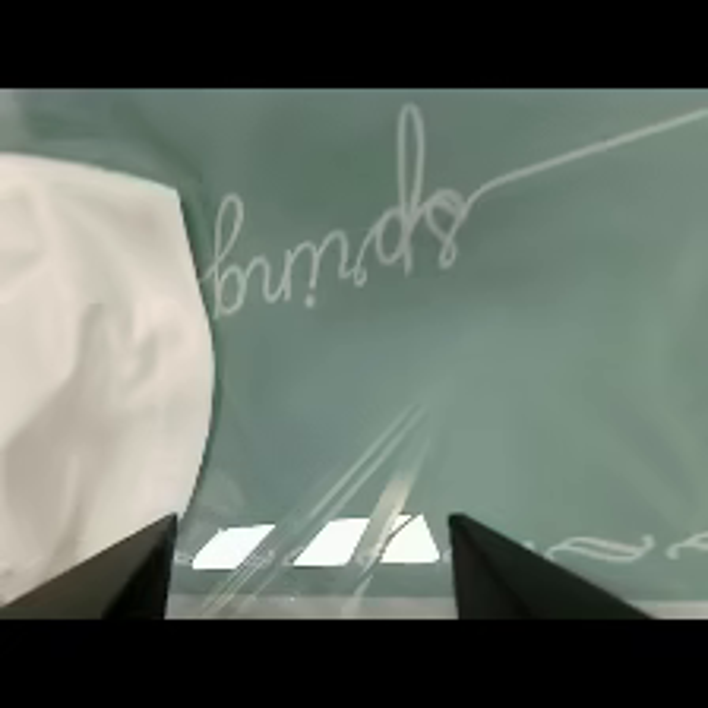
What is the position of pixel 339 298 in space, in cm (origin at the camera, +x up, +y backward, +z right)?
(3.1, -23.6, 1.1)

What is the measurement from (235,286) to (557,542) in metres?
0.138

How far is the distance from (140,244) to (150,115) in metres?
0.046

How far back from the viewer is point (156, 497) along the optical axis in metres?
0.302

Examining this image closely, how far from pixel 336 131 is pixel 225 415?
0.116 meters

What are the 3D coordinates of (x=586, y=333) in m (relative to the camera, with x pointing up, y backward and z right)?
(0.017, -0.203, 0.078)

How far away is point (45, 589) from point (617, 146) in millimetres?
167

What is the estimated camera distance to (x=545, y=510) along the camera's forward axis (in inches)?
9.21

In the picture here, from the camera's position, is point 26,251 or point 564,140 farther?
point 26,251

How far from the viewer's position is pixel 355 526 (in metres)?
0.274

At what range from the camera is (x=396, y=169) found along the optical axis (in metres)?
0.209

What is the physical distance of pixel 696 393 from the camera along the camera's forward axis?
7.73 inches

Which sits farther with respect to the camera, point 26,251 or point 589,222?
point 26,251

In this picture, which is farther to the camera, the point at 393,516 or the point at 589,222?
the point at 393,516

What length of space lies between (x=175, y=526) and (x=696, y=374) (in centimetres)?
14.4

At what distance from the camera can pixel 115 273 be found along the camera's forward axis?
277mm

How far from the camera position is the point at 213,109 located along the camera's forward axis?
9.00 inches

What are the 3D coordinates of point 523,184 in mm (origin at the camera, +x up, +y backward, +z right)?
(56, -195, 58)

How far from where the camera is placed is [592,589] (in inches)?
5.71

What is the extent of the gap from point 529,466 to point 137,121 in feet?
0.564

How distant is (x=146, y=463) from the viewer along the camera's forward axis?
30.0cm
